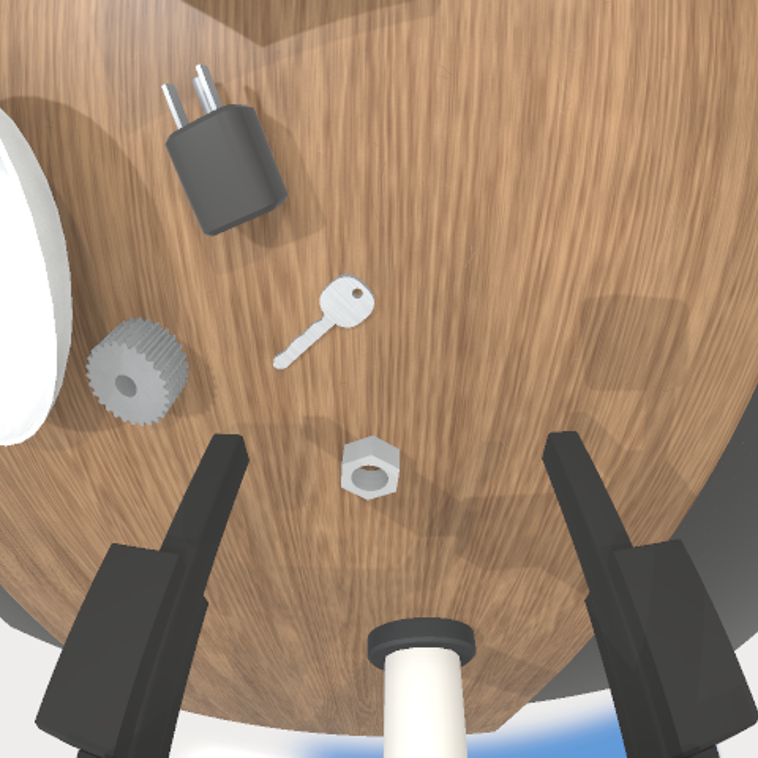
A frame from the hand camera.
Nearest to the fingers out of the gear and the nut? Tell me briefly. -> closer: the nut
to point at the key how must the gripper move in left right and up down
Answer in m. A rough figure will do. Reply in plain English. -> 0.02 meters to the left and 0.04 meters up to line up with the key.
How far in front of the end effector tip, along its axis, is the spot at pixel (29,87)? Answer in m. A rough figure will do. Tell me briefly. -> Looks like 0.04 meters.
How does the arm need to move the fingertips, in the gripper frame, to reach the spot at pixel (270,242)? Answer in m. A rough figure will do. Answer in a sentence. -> 0.05 meters to the left, 0.06 meters up and 0.04 meters forward to get there.
